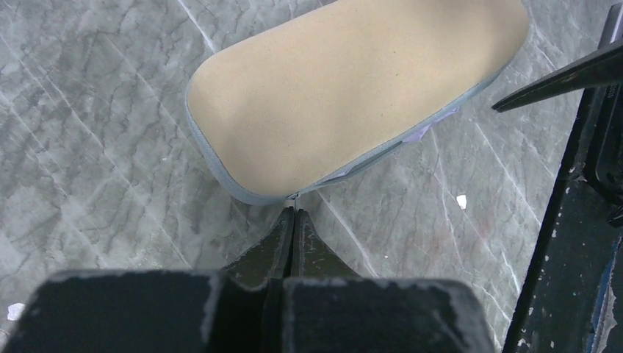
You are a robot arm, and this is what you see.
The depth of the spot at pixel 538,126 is 10 inches.
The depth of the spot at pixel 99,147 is 6 inches.
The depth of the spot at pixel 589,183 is 10 inches.
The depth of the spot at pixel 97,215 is 6 inches.
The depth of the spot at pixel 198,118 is 5 inches.
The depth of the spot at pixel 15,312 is 5 inches.
